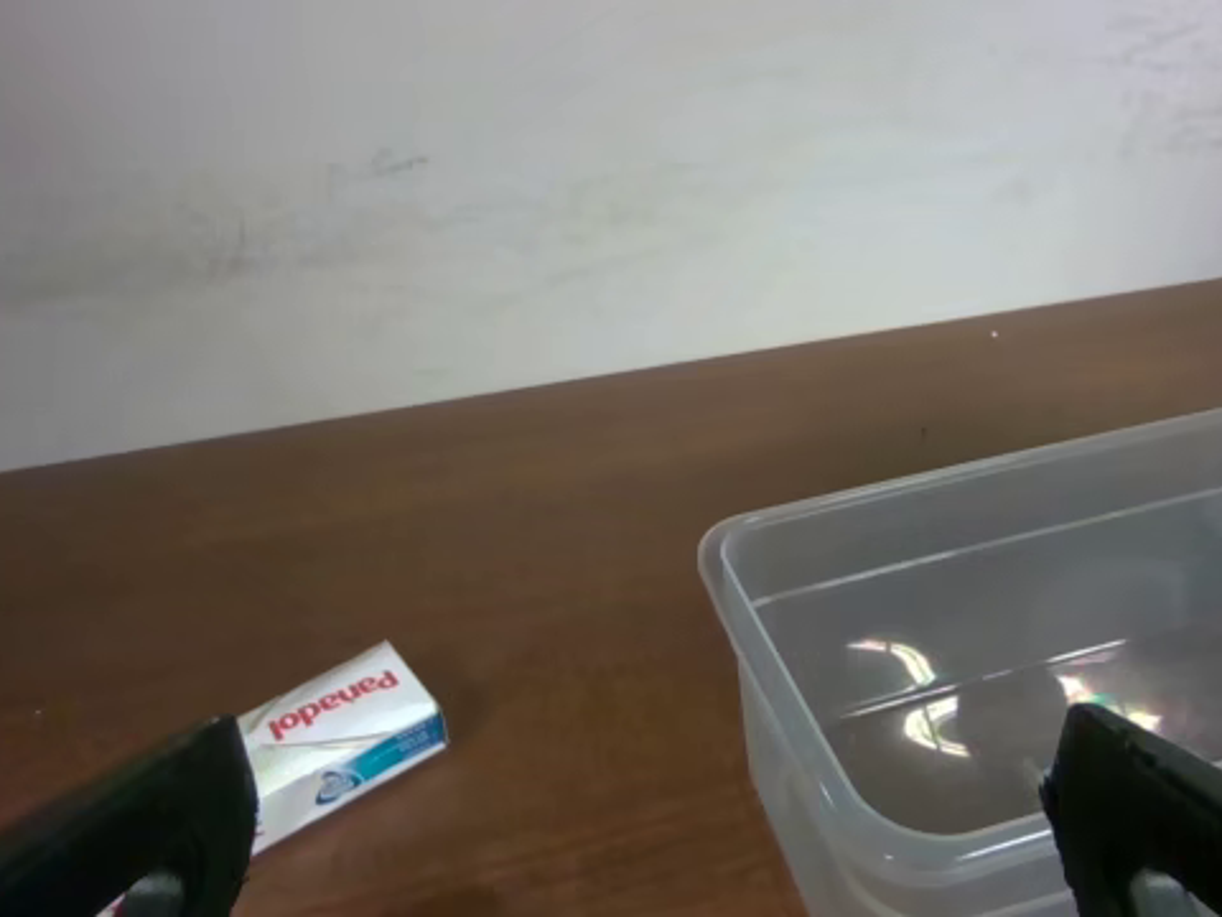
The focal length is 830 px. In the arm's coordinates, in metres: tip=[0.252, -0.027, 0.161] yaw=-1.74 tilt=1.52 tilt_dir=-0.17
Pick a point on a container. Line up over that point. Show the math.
Container: at (1106, 569)
Where the gripper would land: below the picture
Offset right in the picture ≈ 0.161 m
Offset up in the picture ≈ 0.187 m
Picture right, in the arm's axes = (cos(yaw), sin(yaw)) = (cos(-1.74), sin(-1.74)) = (-0.168, -0.986)
Picture up, in the arm's axes = (-sin(yaw), cos(yaw)) = (0.986, -0.168)
Move = offset right × picture right + offset up × picture up = 0.161 × (-0.168, -0.986) + 0.187 × (0.986, -0.168) = (0.157, -0.190) m
New position = tip + move = (0.252, -0.027) + (0.157, -0.190) = (0.409, -0.217) m
Length of the move = √(0.157² + (-0.190)²) = 0.246 m
Already lined up (within 0.02 m)? 0.246 ≥ 0.02, so no
